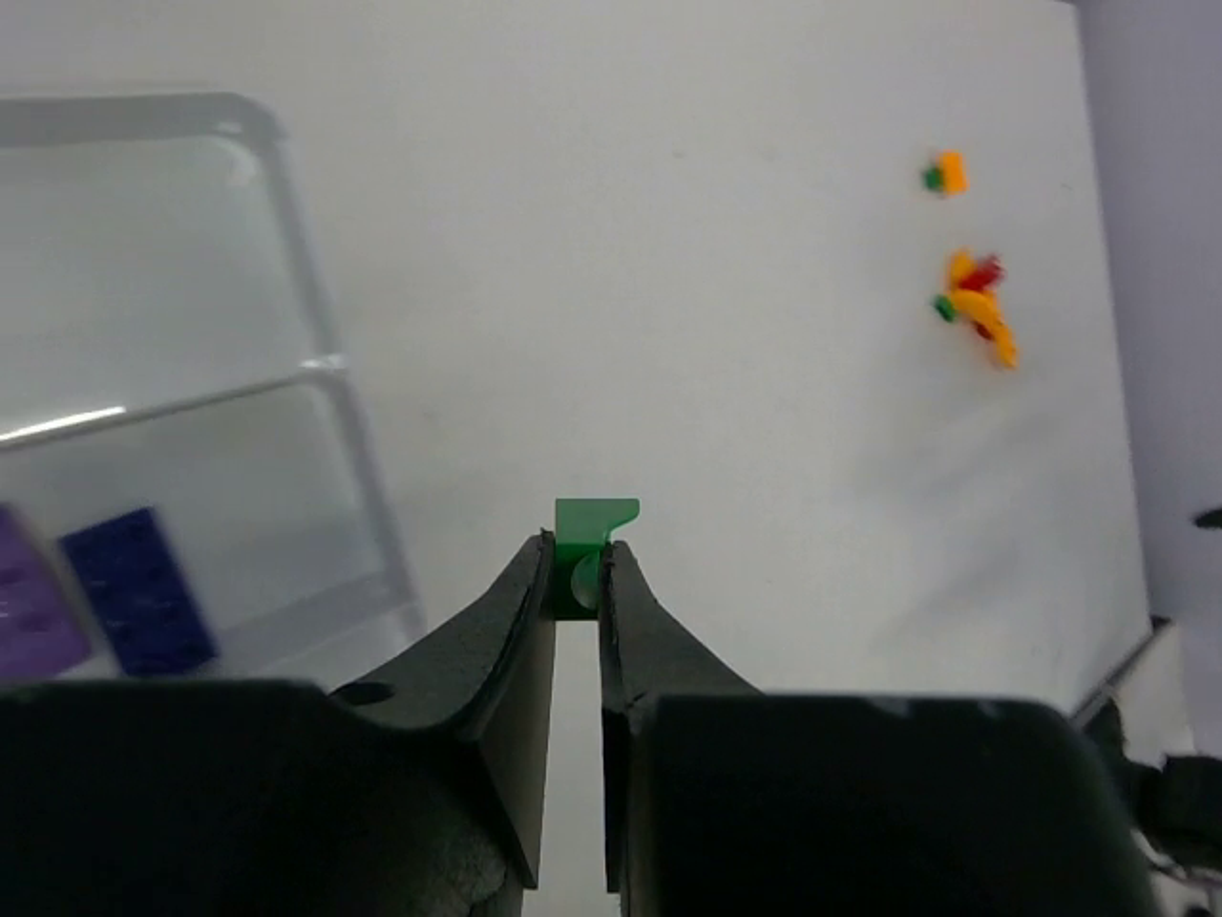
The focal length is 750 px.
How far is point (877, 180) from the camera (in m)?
0.557
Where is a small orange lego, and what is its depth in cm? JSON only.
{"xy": [969, 297], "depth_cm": 59.7}
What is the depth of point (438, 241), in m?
0.351
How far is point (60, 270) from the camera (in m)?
0.265
